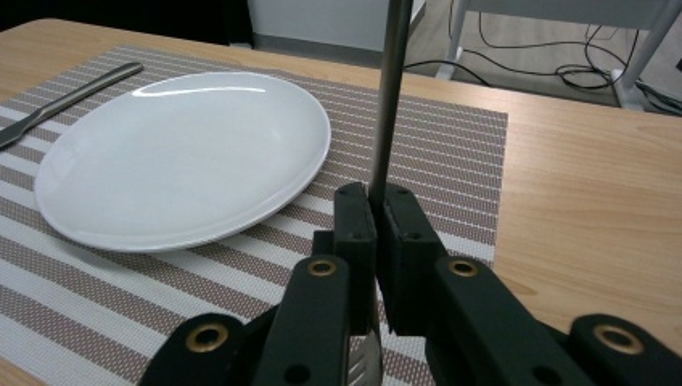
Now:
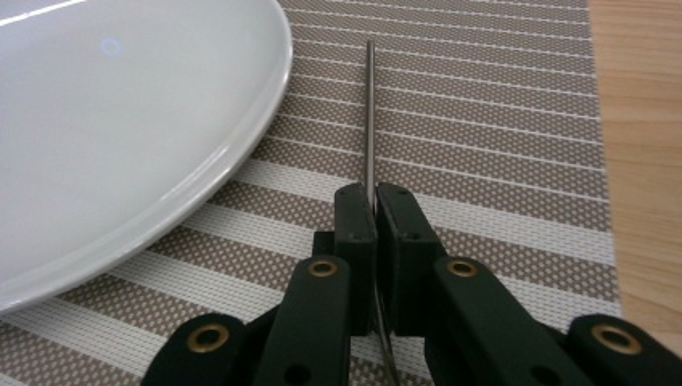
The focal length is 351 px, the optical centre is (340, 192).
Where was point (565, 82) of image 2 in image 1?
[486, 158]
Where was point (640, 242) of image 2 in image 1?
[511, 239]
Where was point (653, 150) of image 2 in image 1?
[527, 196]
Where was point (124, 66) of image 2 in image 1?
[226, 129]
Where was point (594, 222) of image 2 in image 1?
[489, 229]
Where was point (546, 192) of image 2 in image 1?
[466, 213]
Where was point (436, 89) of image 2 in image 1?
[412, 156]
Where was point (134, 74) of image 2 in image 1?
[233, 134]
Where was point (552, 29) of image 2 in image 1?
[484, 128]
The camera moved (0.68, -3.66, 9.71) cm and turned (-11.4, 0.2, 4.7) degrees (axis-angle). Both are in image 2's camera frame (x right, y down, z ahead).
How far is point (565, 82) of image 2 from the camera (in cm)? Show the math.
Same point in image 1: (486, 158)
Lens distortion: small
Without the rotation = (486, 158) rotated by (11.4, -0.2, -4.7) degrees = (485, 73)
Parallax in x = 485 − 565 = -80 px
Pixels from centre = 485 − 340 = 145 px
Depth = (focal length × move right − pixels from centre × move ahead) / parallax = (351 × 0.68 − 145 × 9.71) / (-80) = (238.68 − 1407.95) / (-80) = -1169.27 / (-80) = 14.6 cm
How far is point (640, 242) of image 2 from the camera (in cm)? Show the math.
Same point in image 1: (511, 239)
Lens distortion: small
Without the rotation = (511, 239) rotated by (11.4, -0.2, -4.7) degrees = (509, 155)
Parallax in x = 509 − 640 = -131 px
Pixels from centre = 509 − 340 = 169 px
Depth = (focal length × move right − pixels from centre × move ahead) / parallax = (351 × 0.68 − 169 × 9.71) / (-131) = (238.68 − 1640.99) / (-131) = -1402.31 / (-131) = 10.7 cm
